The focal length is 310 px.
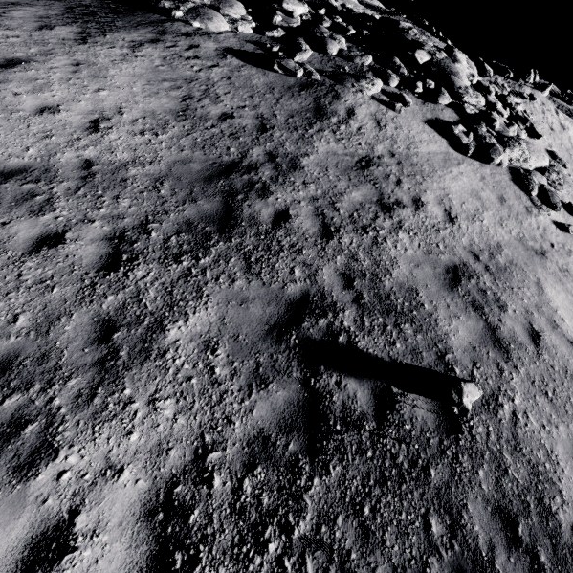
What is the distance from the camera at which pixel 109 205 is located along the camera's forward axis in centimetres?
575

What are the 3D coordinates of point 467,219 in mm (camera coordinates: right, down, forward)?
(5197, -1921, 8825)

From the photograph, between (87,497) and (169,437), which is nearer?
(87,497)

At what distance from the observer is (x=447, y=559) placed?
11.6 feet

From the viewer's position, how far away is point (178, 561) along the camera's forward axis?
2.93m

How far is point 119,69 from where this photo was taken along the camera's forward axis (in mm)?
8601

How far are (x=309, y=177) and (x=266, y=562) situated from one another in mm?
7344

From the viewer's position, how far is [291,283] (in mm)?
5610

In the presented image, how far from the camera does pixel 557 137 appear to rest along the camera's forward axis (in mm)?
15785

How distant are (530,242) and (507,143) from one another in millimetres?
4937

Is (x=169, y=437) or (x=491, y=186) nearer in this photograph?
(x=169, y=437)

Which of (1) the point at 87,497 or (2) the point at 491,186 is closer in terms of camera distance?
(1) the point at 87,497

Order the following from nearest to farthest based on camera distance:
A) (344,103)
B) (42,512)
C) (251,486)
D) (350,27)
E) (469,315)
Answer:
1. (42,512)
2. (251,486)
3. (469,315)
4. (344,103)
5. (350,27)

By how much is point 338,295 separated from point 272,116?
6437 mm

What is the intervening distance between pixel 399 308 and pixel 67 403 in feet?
17.4

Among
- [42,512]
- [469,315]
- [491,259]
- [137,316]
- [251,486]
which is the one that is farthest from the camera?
[491,259]

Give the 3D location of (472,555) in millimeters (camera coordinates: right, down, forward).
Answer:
(2195, 3183, 3611)

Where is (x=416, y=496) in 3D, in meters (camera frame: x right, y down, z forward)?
(1.65, 2.68, 3.89)

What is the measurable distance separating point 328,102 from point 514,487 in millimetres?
10852

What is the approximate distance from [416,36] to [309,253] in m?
14.9

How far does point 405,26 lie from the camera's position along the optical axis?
47.1 ft

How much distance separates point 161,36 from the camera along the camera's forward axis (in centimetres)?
1030

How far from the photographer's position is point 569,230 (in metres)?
10.6
